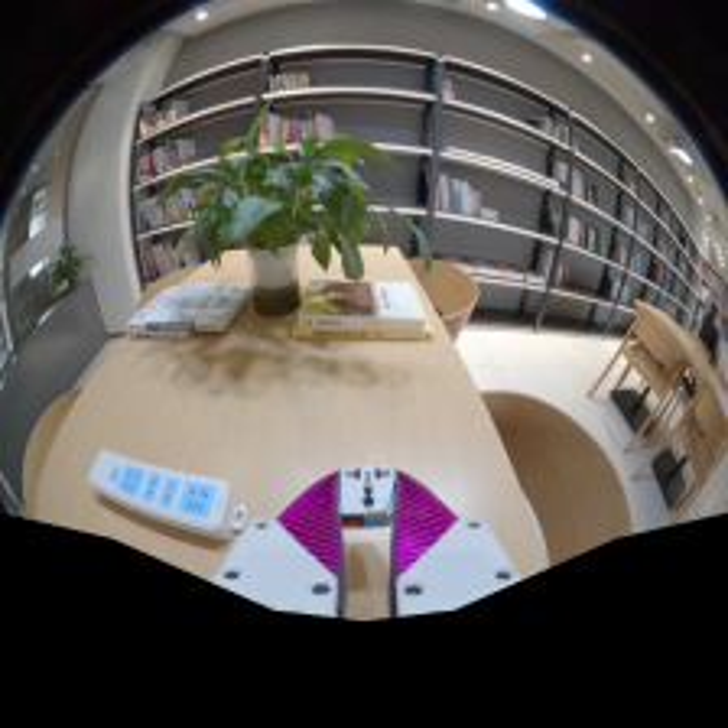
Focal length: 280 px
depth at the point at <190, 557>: 17.2 cm
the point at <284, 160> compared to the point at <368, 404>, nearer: the point at <368, 404>
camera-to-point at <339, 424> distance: 32.3 cm
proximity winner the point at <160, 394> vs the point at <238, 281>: the point at <160, 394>
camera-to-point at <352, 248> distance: 39.1 cm
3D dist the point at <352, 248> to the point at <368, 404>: 22.3 cm
